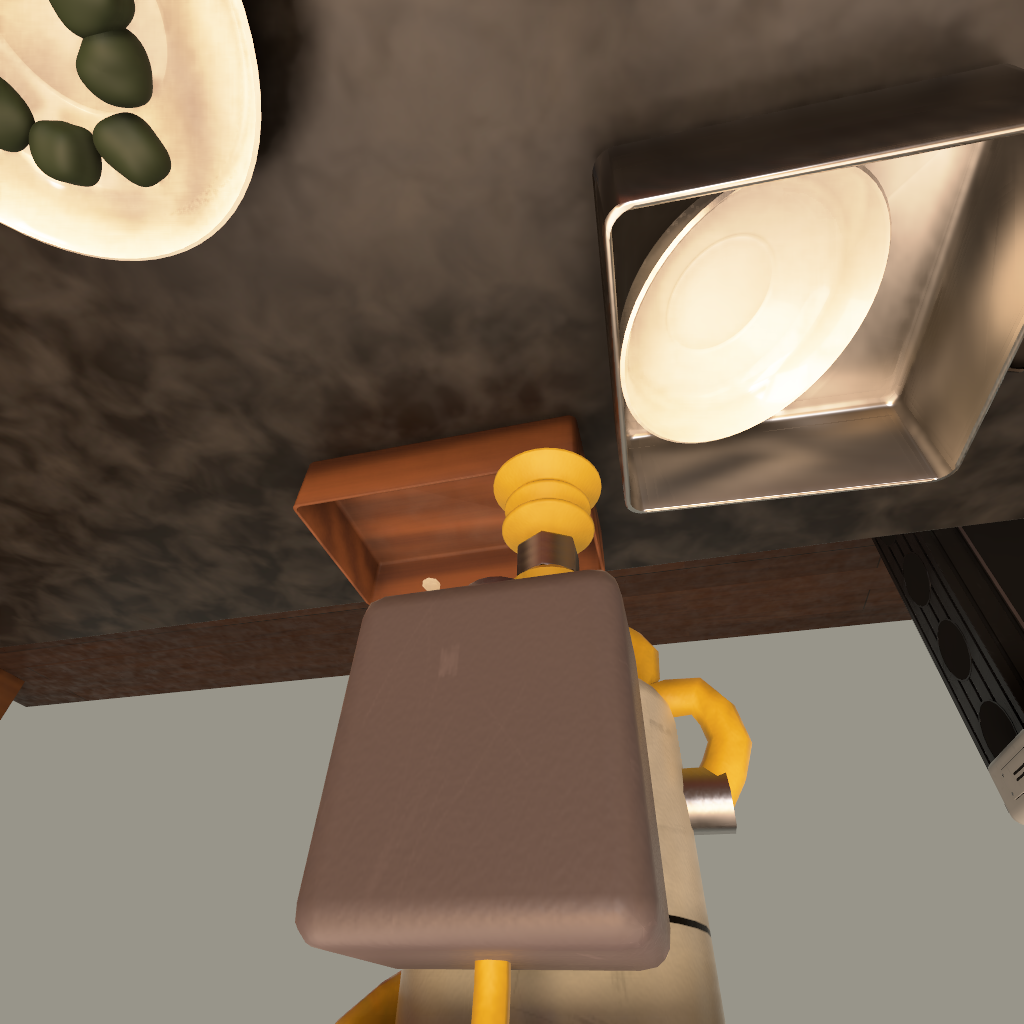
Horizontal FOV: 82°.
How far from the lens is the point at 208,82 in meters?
0.28

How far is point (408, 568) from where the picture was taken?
554mm

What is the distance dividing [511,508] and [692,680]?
5.3 cm

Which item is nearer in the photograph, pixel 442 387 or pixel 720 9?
pixel 720 9

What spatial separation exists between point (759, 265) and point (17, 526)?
2.166 ft

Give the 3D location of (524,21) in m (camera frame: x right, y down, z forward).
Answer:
(0.006, -0.224, 0.266)

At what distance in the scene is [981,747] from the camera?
1051 millimetres

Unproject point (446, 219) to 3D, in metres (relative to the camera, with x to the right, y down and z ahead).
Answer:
(-0.037, -0.166, 0.331)

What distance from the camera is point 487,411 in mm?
431

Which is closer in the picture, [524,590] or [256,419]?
[524,590]

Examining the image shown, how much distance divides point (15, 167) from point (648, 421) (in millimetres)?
356

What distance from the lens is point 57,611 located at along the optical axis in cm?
65.7

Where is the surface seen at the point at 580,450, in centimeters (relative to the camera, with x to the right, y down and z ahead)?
(5.0, -4.4, 42.1)

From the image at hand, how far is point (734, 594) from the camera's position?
6.964 ft

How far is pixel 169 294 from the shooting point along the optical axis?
0.37 meters

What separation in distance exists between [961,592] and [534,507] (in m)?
1.25

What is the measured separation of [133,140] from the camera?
253mm

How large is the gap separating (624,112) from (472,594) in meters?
0.31

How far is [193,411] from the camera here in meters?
0.44

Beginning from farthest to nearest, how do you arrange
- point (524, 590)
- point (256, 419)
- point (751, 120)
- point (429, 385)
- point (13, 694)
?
point (13, 694) → point (256, 419) → point (429, 385) → point (751, 120) → point (524, 590)

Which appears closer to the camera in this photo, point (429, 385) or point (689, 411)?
point (689, 411)

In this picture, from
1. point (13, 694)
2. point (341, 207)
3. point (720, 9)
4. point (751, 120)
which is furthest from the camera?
point (13, 694)

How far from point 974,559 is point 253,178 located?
1.31 metres
